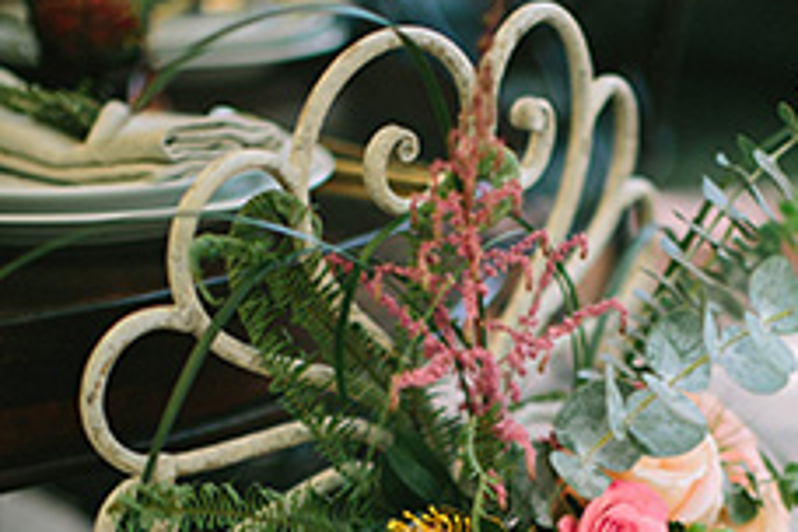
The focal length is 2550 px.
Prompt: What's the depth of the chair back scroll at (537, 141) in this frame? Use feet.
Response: 4.7 feet

